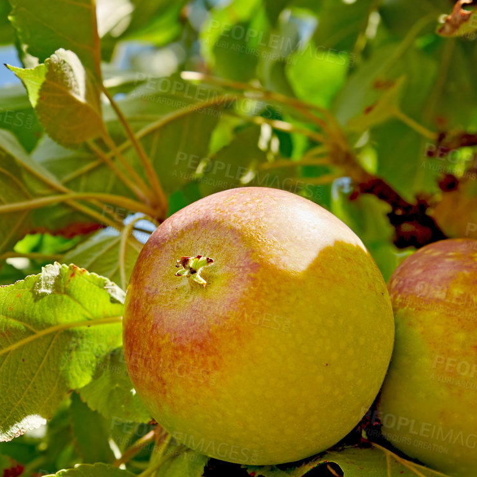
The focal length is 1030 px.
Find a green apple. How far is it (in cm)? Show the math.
Pixel: (256, 326)
Edges: (210, 196), (303, 456)
Size in pixels = sqrt((303 - 210)^2 + (456 - 196)^2) = 276 px
Physical size ≈ 6.7 cm
Depth = focal length * physical size / size in pixels = 1030 * 6.7 / 276 = 25.0 cm
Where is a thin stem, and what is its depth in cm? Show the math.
Pixel: (140, 156)
Edges: (104, 87), (165, 209)
Size in pixels = sqrt((165 - 104)^2 + (209 - 87)^2) = 136 px
Physical size ≈ 4.4 cm
Depth = focal length * physical size / size in pixels = 1030 * 4.4 / 136 = 33.3 cm
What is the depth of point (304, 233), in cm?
25.0
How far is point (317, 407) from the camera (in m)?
0.248
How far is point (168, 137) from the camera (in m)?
0.392
